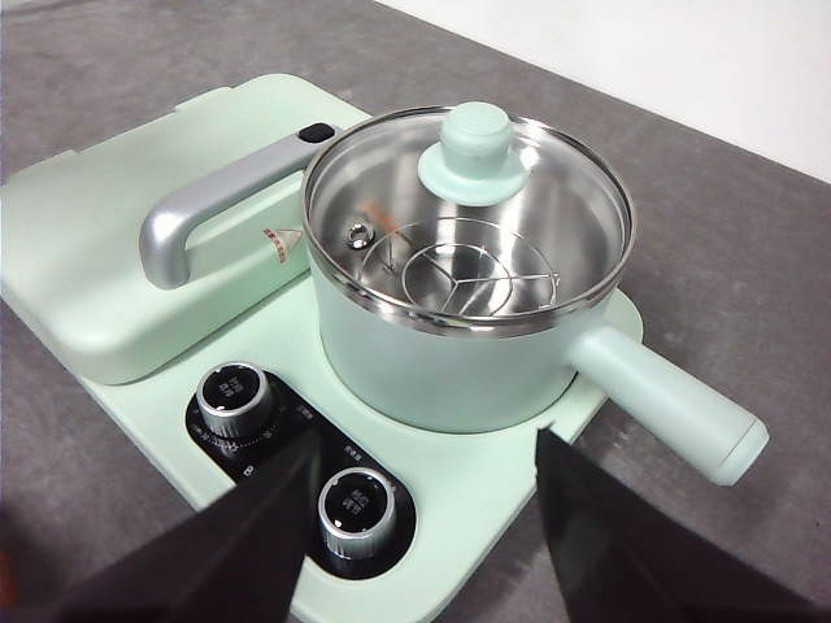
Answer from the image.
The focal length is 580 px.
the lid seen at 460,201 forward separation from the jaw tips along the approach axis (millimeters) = 149
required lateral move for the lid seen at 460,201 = right
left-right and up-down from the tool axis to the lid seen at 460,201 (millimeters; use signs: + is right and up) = (14, 24)
